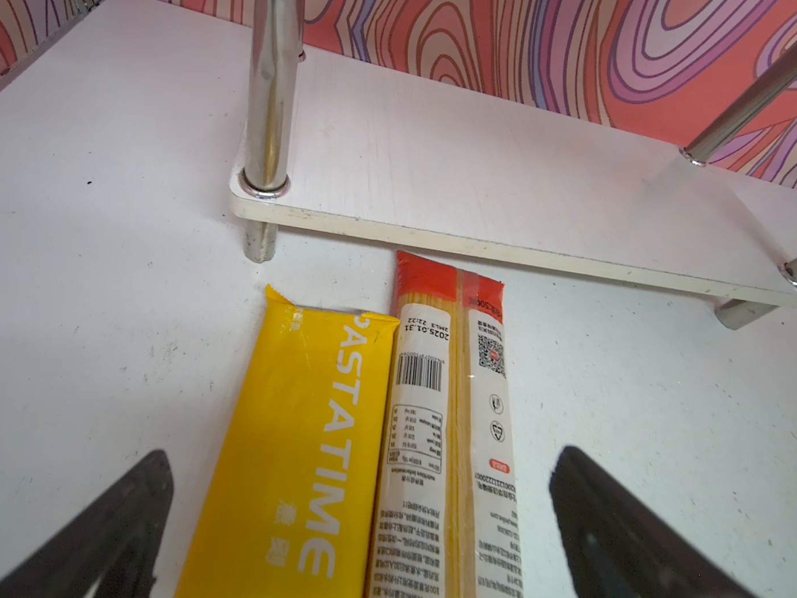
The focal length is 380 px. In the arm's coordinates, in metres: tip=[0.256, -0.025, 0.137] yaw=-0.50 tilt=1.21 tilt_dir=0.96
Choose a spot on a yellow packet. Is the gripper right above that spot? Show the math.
Yellow packet: pixel (281, 541)
Going straight down, the gripper lands at: (292, 542)
Offset right in the image ~ -0.004 m
Offset up in the image ~ 0.000 m
Image right, in the arm's axes = (cos(yaw), sin(yaw)) = (cos(-0.50), sin(-0.50)) = (0.878, -0.479)
Image up, in the arm's axes = (-sin(yaw), cos(yaw)) = (0.479, 0.878)
Move = offset right * image right + offset up * image up = -0.004 * (0.878, -0.479) + 0.000 * (0.479, 0.878) = (-0.004, 0.002) m
Goal = tip + move = (0.256, -0.025) + (-0.004, 0.002) = (0.252, -0.023) m
Distance to move = sqrt((-0.004)**2 + 0.002**2) = 0.004 m
Lined up (within 0.02 m)? 0.004 < 0.02, so yes
